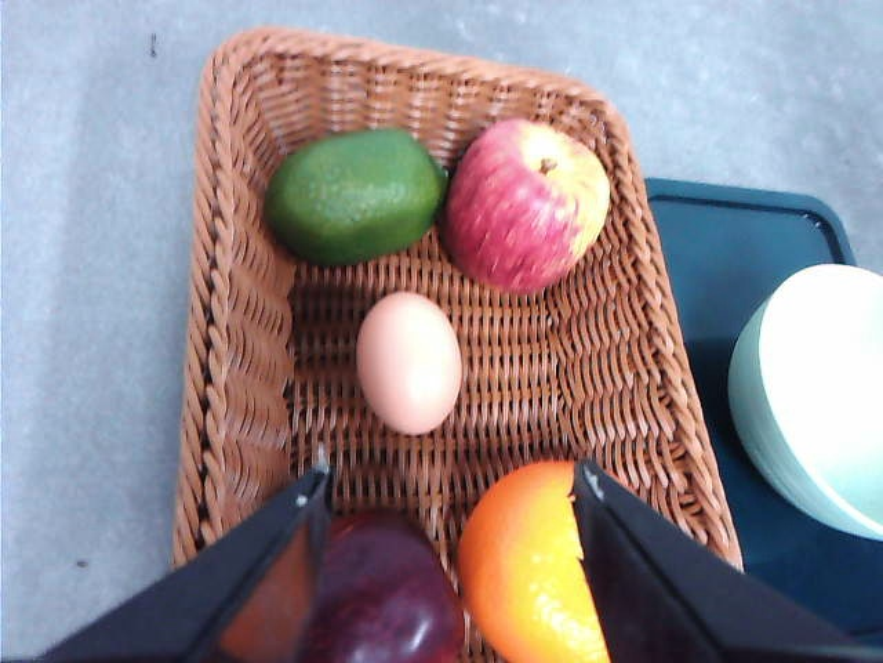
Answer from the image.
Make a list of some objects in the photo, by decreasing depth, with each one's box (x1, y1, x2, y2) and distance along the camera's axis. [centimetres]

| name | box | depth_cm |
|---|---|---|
| dark teal tray | [647, 180, 883, 645] | 38.9 |
| light green bowl | [728, 265, 883, 540] | 35.5 |
| brown wicker basket | [174, 28, 741, 569] | 29.5 |
| red apple | [442, 119, 610, 294] | 25.7 |
| green avocado | [264, 128, 447, 265] | 25.3 |
| brown egg | [357, 291, 462, 435] | 24.7 |
| orange fruit | [457, 461, 608, 663] | 21.1 |
| red apple | [297, 511, 465, 663] | 19.1 |

